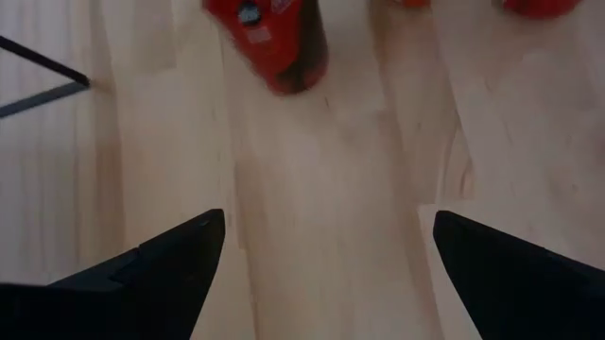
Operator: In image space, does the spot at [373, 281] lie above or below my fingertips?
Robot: below
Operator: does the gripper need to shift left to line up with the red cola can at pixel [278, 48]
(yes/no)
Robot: yes
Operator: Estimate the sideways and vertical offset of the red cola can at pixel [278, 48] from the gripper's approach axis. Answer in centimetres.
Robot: 2.7 centimetres to the left; 6.3 centimetres up
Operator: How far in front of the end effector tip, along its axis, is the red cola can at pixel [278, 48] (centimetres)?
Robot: around 11.4 centimetres
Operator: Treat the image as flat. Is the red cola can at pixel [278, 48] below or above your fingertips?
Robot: above
